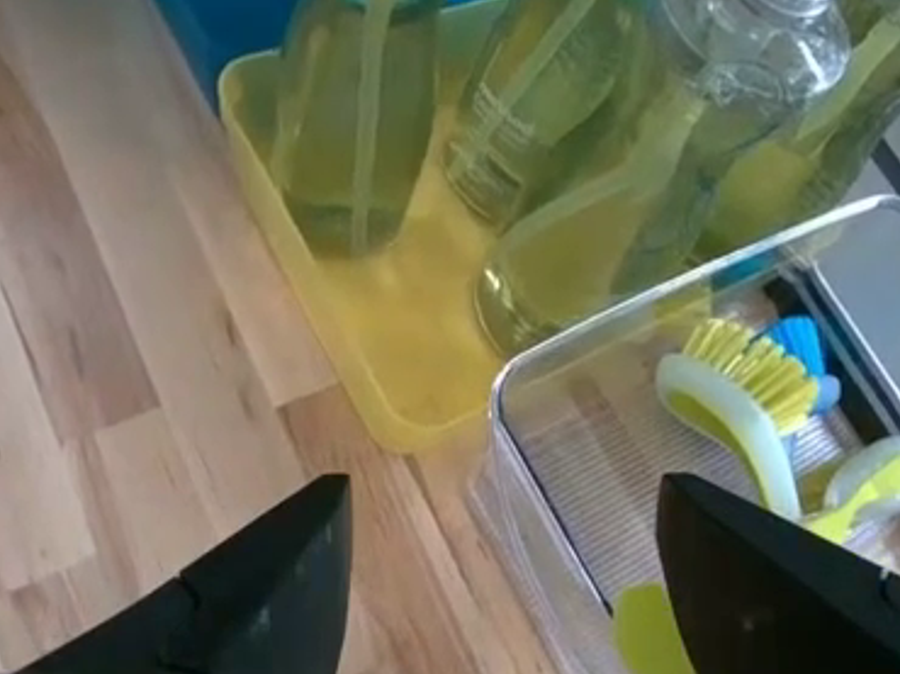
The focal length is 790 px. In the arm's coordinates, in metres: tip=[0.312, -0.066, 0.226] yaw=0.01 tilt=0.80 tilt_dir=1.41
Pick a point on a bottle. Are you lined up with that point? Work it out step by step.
Bottle: pixel (356, 76)
Spot straight below the gripper: (367, 649)
Error right in the image ≈ -0.023 m
Error up in the image ≈ 0.200 m
Image right, in the arm's axes = (cos(yaw), sin(yaw)) = (cos(0.01), sin(0.01)) = (1.000, 0.010)
Image up, in the arm's axes = (-sin(yaw), cos(yaw)) = (-0.010, 1.000)
Move = error right × image right + error up × image up = -0.023 × (1.000, 0.010) + 0.200 × (-0.010, 1.000) = (-0.025, 0.200) m
New position = tip + move = (0.312, -0.066) + (-0.025, 0.200) = (0.287, 0.134) m
Length of the move = √((-0.025)² + 0.200²) = 0.202 m
Lined up (within 0.02 m)? 0.202 ≥ 0.02, so no
